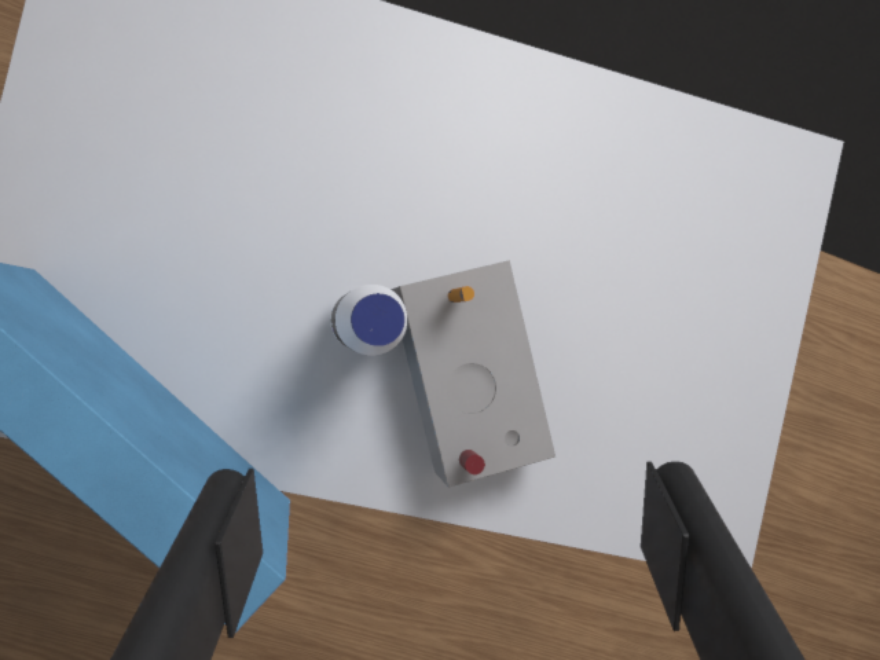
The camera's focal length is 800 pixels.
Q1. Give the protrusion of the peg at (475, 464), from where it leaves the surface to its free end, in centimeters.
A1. about 2 centimeters

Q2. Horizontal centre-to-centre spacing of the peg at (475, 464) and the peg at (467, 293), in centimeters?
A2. about 11 centimeters

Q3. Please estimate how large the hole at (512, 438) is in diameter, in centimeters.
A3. about 1 centimeter

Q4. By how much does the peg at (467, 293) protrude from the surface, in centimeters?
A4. about 4 centimeters

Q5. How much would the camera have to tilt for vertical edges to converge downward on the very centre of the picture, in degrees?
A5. about 10°

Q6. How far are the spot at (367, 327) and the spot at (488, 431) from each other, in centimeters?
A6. about 14 centimeters

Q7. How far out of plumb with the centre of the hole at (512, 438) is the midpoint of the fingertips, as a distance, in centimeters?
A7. about 13 centimeters

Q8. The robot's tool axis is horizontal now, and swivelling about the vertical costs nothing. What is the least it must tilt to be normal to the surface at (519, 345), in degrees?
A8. about 90°

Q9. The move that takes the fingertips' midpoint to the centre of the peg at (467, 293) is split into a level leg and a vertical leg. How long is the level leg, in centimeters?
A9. about 9 centimeters

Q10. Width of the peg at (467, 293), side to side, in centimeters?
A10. about 1 centimeter

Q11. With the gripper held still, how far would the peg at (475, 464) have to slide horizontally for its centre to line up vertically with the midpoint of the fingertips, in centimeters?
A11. about 11 centimeters

